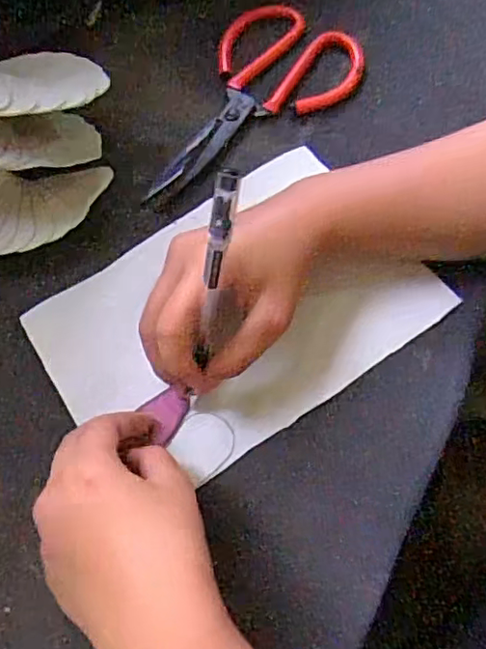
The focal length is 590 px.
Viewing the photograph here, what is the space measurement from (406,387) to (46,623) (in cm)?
23.4

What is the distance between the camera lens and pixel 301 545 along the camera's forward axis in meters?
0.324

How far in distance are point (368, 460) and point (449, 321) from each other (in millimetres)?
100

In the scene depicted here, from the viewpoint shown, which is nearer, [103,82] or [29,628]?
[29,628]

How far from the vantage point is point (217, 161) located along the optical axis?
1.362ft

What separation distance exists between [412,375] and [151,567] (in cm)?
18.6

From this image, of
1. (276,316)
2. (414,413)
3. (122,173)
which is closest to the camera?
(276,316)

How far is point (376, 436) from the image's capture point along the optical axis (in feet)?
1.117

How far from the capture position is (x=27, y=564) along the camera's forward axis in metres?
0.323

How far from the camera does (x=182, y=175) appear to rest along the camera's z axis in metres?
0.409

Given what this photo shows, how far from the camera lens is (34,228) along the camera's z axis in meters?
0.369

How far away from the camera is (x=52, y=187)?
0.384m

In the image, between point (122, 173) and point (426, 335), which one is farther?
point (122, 173)

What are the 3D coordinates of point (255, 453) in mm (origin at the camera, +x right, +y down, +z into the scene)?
(7, 74, 337)

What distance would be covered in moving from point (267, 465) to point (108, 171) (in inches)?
8.46

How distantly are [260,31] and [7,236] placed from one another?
0.257 m

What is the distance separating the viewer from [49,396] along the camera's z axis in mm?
360

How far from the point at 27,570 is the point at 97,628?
9.8cm

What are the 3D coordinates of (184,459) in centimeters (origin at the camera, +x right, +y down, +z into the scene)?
(-3.3, 7.6, 33.4)

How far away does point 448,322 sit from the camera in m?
0.360

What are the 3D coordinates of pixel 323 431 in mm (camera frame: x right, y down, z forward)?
(47, 62, 342)

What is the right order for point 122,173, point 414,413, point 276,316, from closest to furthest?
point 276,316
point 414,413
point 122,173

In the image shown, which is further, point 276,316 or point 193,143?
point 193,143
